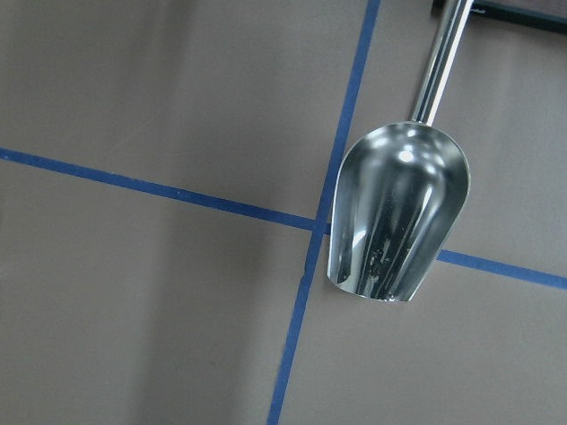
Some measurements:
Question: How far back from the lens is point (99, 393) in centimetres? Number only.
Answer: 37.3

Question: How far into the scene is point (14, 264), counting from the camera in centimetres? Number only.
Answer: 37.6

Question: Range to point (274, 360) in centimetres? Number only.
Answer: 36.2

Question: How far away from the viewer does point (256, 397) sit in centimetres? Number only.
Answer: 36.4

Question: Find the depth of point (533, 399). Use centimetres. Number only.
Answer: 34.9

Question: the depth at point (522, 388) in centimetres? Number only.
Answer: 34.9

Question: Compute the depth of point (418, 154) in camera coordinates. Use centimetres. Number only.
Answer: 30.7

